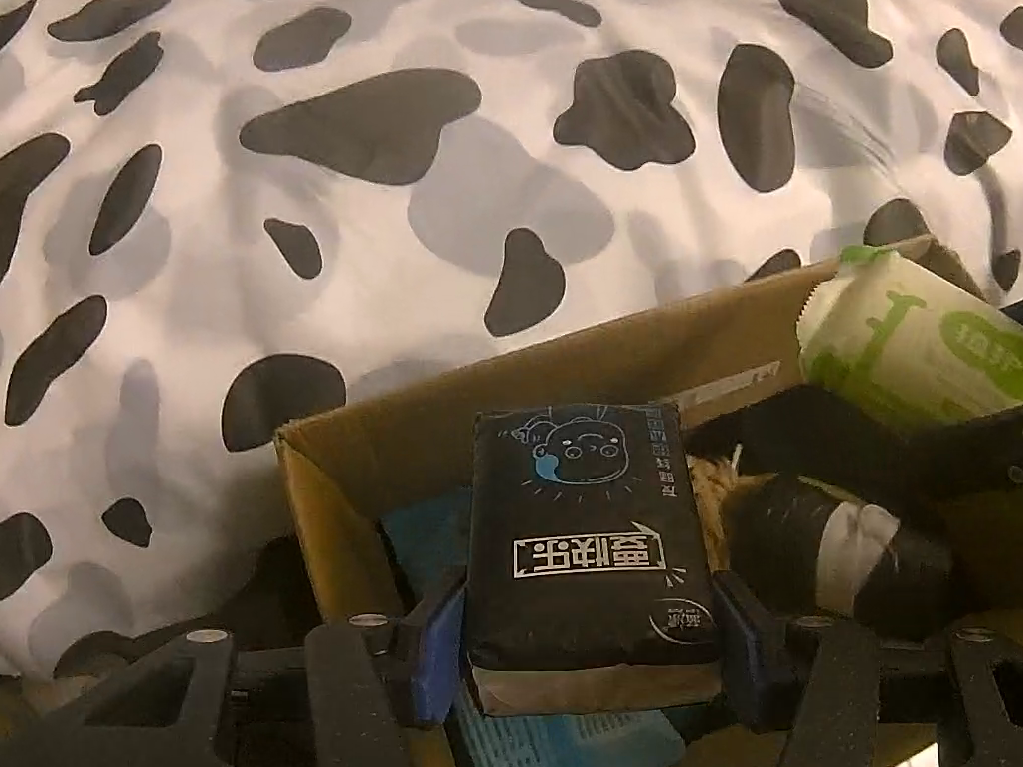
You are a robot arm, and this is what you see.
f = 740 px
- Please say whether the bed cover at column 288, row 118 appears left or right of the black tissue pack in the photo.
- Left
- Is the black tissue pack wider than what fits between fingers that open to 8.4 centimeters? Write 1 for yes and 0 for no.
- 0
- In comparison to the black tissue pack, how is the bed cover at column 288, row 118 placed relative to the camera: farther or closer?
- Farther
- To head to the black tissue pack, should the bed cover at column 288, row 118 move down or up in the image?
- Down
